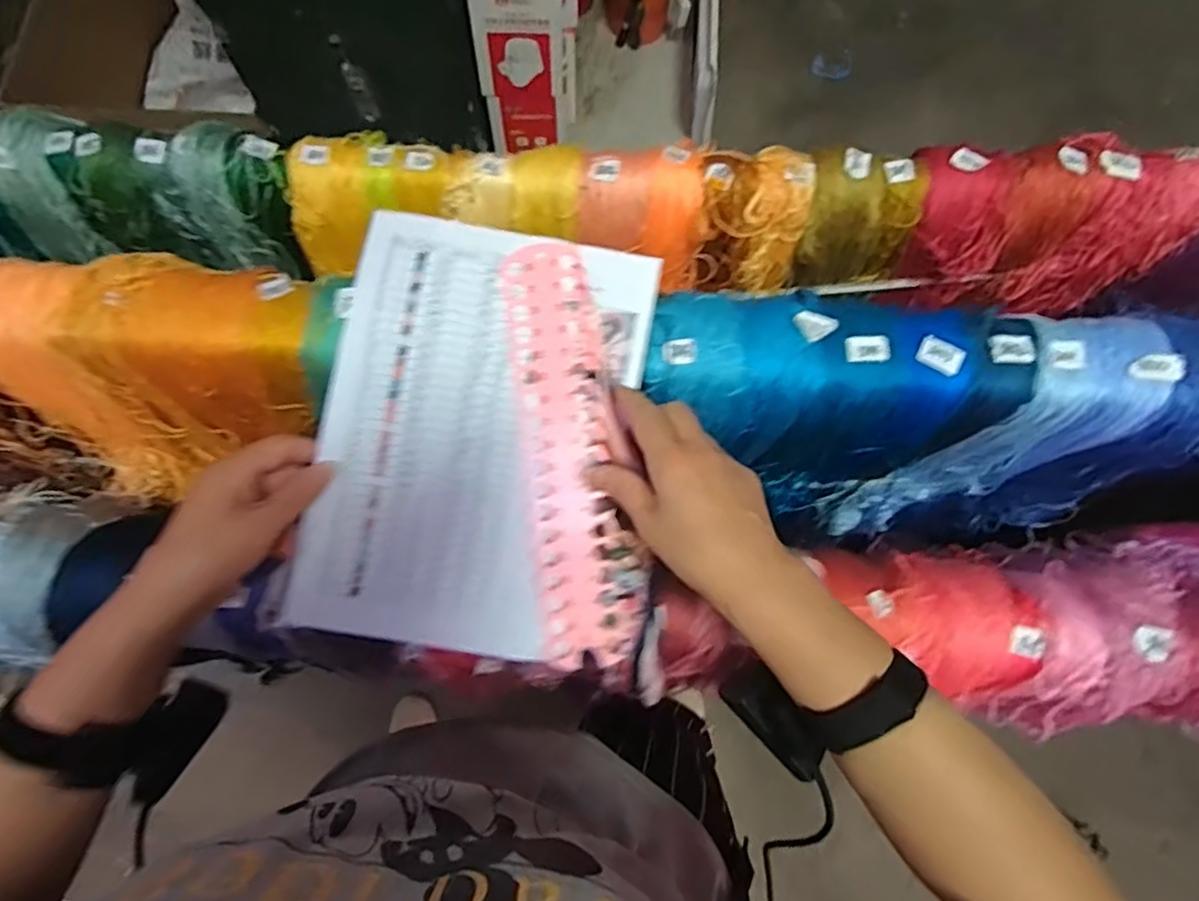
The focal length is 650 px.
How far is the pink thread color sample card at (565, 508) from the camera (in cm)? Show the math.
Edge pixels: (554, 241), (605, 676)
True size ~ 30.7 cm
Size in pixels = sqrt((605 - 554)**2 + (676 - 241)**2) = 438 px
Distance from the camera = focal length * true size / size in pixels = 650 * 30.7 / 438 = 45.6 cm
